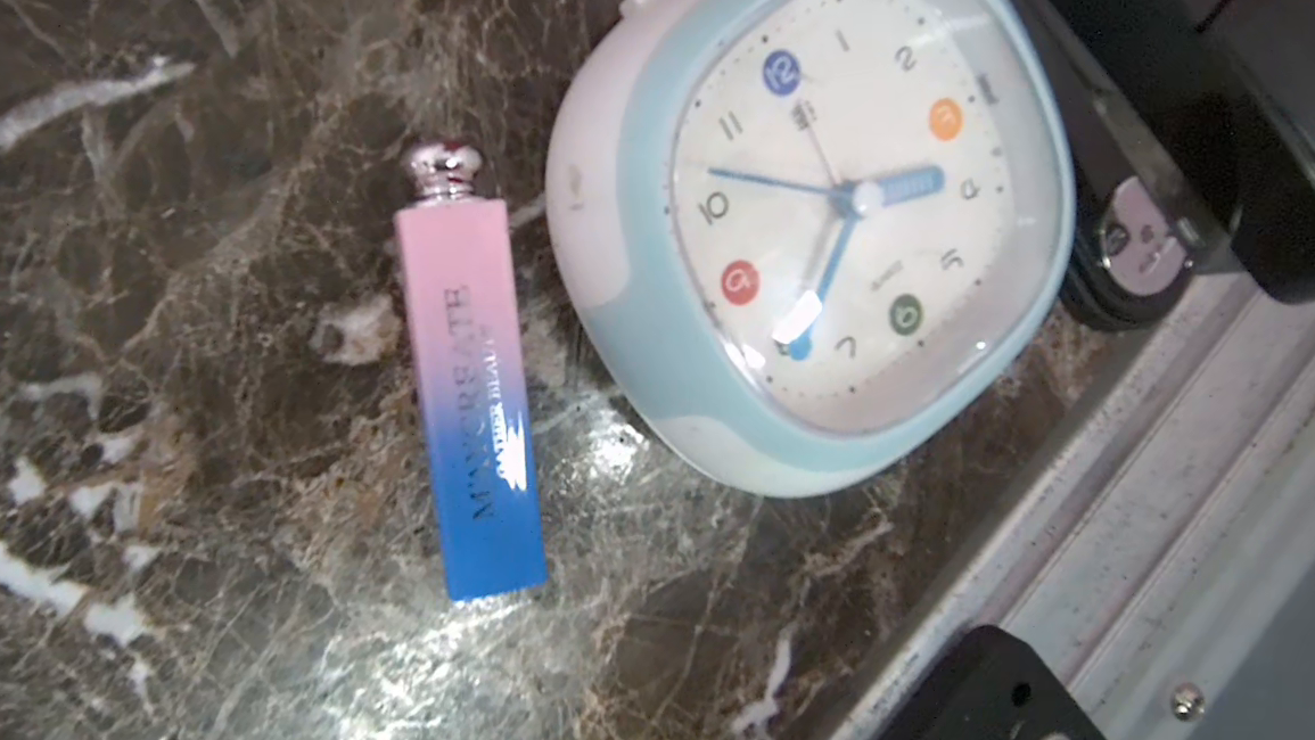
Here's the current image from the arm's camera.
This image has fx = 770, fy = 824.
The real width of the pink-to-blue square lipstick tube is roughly 1.9cm.
